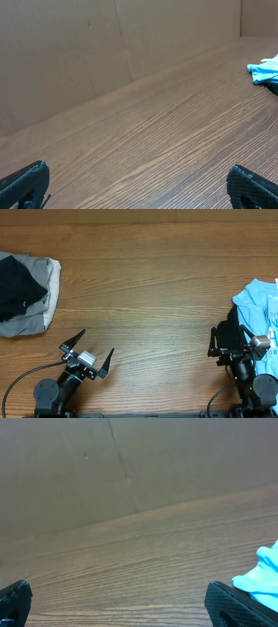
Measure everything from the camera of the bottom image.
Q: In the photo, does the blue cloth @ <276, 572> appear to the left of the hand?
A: No
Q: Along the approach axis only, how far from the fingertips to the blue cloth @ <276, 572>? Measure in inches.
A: 6 inches
